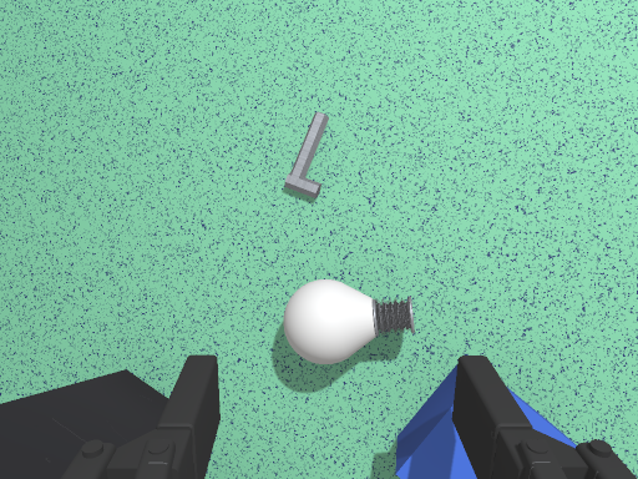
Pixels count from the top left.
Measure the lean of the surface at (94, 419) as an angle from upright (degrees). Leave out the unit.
0
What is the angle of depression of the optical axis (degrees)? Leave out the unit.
79
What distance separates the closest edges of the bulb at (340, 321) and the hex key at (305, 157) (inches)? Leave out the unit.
1.7
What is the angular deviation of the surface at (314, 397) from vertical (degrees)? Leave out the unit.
90
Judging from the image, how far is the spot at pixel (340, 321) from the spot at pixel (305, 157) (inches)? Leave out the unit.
3.4
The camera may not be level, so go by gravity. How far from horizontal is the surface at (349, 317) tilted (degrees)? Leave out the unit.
33
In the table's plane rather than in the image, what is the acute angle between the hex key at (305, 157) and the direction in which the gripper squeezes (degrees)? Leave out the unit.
68
